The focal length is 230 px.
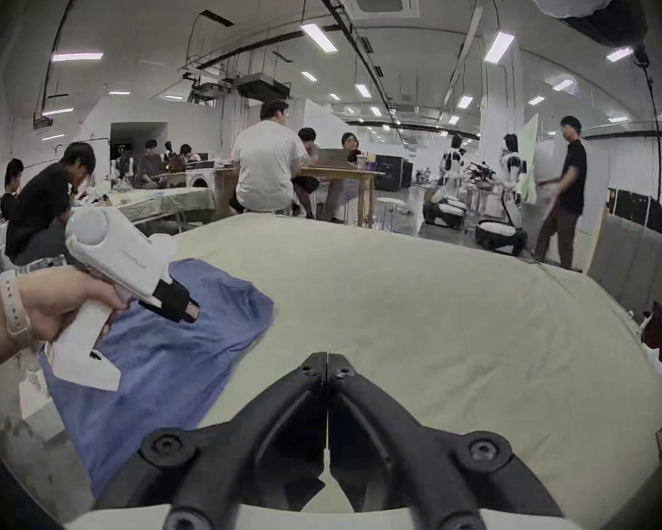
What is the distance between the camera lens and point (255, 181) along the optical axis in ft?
4.746

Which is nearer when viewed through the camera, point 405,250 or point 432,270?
point 432,270

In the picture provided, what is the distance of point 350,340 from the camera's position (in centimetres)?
37.1

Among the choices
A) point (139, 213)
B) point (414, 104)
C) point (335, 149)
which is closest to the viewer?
point (139, 213)

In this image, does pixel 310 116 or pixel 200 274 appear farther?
pixel 310 116

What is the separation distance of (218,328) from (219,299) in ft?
0.304

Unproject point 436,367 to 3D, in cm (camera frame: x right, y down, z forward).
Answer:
(16.7, 16.4, 31.2)

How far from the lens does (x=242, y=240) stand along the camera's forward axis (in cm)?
81.4

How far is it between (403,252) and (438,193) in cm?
310.3

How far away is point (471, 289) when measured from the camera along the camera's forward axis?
55.0cm

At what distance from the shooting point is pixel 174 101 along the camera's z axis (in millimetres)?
4420

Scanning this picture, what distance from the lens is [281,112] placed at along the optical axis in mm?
1449

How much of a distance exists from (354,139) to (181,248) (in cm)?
224.2

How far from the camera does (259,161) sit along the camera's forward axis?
4.599 ft

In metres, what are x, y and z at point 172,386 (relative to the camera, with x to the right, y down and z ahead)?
(-0.222, 0.173, 0.237)

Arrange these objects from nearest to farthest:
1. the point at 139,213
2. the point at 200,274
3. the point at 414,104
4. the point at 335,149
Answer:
the point at 200,274
the point at 139,213
the point at 335,149
the point at 414,104

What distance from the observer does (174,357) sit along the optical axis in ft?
0.928

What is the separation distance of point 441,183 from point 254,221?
11.212 ft

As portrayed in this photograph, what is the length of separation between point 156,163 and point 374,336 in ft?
13.081

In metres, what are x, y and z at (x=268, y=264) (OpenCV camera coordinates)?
(-0.178, -0.002, 0.633)

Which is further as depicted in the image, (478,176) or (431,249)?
(478,176)

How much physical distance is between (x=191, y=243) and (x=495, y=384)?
0.969 meters

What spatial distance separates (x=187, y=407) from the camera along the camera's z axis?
215mm
